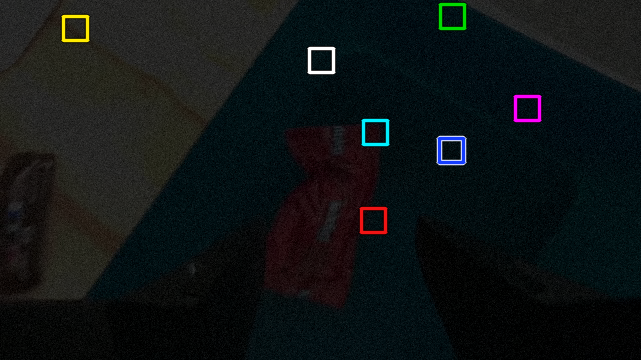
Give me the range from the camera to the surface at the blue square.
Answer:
20.0 cm
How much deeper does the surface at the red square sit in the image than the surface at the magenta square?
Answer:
3.1 cm
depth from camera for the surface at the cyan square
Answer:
19.0 cm
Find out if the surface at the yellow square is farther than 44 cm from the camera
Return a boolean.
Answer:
False
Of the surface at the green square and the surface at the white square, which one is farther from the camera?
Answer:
The surface at the white square
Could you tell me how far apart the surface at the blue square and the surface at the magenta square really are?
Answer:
4.6 cm
